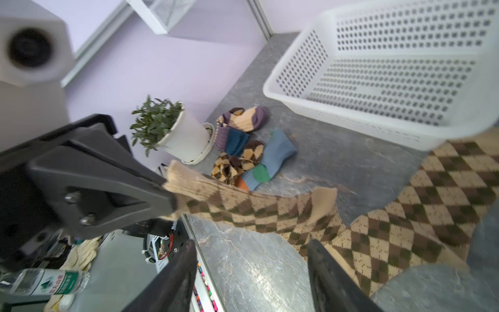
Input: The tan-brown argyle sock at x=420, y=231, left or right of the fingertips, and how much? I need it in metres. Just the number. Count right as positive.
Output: +0.224
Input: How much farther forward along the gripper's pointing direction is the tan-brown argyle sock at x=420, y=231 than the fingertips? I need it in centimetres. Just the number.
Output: 10.3
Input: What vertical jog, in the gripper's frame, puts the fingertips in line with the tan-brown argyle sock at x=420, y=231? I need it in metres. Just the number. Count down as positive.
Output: +0.104
